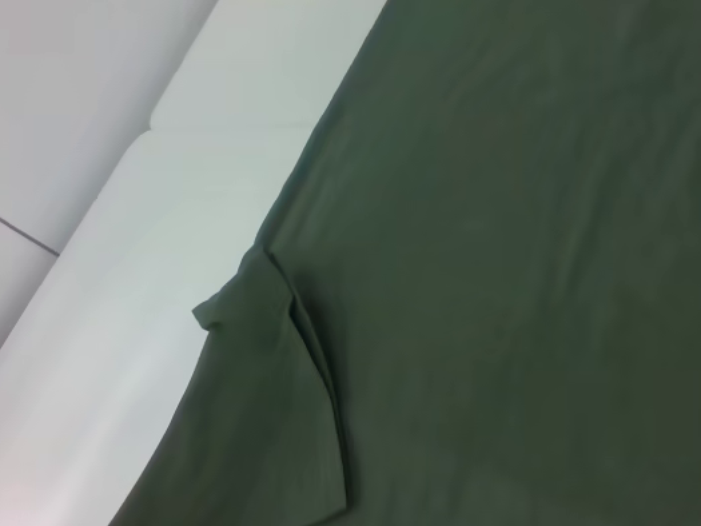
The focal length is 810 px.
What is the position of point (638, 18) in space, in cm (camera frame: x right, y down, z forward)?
(16.1, -13.7, 45.4)

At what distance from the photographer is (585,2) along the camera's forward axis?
0.489 metres

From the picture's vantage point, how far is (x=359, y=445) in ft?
1.382

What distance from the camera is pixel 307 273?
1.724 ft

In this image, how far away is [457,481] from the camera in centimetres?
37.2

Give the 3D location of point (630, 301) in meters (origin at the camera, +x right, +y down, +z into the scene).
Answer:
(0.125, 0.017, 0.362)

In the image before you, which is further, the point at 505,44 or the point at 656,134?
the point at 505,44

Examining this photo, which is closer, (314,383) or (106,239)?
(314,383)

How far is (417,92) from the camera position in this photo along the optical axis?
0.551 metres

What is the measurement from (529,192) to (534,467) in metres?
0.154

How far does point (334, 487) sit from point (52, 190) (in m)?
0.531

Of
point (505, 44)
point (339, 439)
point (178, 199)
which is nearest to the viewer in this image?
point (339, 439)

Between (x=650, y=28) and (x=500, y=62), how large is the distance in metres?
0.097

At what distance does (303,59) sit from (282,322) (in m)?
0.287

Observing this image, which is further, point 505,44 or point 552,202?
point 505,44

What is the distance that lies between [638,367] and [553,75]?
0.201 meters

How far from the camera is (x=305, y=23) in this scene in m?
0.723

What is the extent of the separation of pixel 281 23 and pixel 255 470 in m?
0.452

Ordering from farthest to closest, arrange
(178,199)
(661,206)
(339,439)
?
(178,199)
(339,439)
(661,206)

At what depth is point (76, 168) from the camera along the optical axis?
83.0 cm

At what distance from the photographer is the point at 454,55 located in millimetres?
546

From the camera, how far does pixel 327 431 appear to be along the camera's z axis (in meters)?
0.437

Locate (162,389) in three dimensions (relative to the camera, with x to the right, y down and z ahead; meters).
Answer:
(-0.132, 0.089, 0.571)
